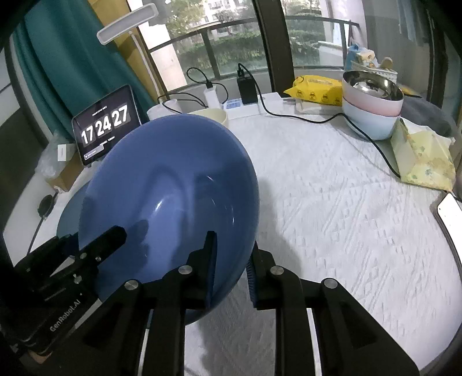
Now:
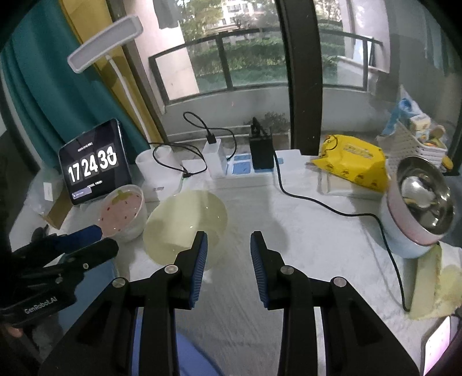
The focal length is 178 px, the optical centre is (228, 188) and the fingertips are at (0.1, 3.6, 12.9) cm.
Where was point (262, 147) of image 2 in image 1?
[247, 85]
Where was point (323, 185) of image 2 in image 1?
[298, 107]
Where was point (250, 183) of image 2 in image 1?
[242, 115]
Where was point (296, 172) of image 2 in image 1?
[276, 102]
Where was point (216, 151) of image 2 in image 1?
[213, 90]
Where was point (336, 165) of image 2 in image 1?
[304, 90]
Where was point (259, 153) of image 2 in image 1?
[245, 90]
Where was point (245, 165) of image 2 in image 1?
[236, 104]
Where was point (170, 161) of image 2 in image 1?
[177, 108]
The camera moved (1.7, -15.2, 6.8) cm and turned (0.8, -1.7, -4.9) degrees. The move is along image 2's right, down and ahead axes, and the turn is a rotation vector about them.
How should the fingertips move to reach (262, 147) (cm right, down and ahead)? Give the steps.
In image 1: (247, 85)
Lens distortion: too large to triangulate
Depth ≈ 27.9 cm
Right of the camera ≈ 5.5 cm
Down from the camera ≈ -6.6 cm
From the fingertips = (right, down, depth) − fingertips = (5.5, -6.6, 27.9) − (0.1, 3.6, 12.9) = (5.4, -10.2, 15.0) cm
Between the fingers? no
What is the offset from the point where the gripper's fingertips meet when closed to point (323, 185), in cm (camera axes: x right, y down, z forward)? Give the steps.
In image 1: (298, 107)
Lens distortion: too large to triangulate
Depth ≈ 27.4 cm
Right of the camera ≈ 16.2 cm
Down from the camera ≈ -0.6 cm
From the fingertips = (right, down, depth) − fingertips = (16.2, -0.6, 27.4) − (0.1, 3.6, 12.9) = (16.1, -4.2, 14.5) cm
Between the fingers? no
